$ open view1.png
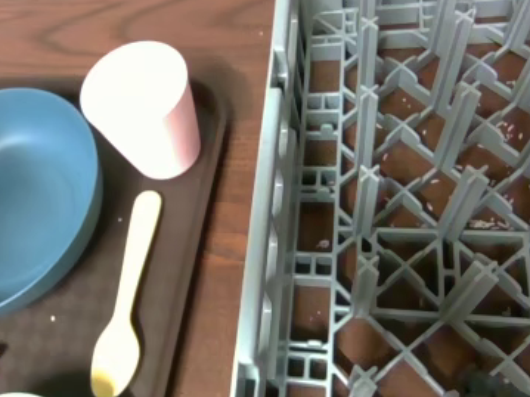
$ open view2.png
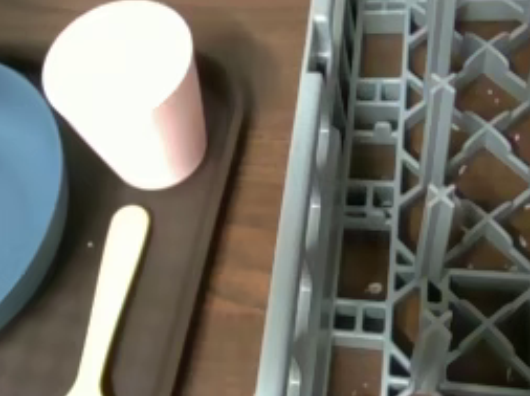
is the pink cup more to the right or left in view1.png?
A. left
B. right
A.
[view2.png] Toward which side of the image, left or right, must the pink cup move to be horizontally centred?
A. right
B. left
A.
